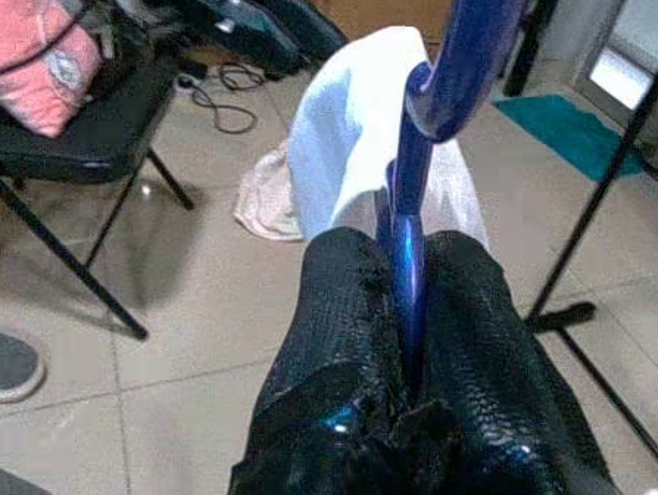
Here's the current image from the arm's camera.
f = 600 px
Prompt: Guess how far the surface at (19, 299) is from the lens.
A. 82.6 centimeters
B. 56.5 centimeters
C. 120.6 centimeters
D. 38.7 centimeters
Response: C

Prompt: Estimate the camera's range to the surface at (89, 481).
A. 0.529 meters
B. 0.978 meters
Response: B

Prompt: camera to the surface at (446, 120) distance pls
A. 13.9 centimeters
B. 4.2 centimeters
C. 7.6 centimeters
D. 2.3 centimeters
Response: C

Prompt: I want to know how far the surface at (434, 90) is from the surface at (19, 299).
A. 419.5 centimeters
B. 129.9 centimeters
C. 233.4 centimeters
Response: B

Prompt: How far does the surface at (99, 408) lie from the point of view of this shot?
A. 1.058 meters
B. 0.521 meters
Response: A

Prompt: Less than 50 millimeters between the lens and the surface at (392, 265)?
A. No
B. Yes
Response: A

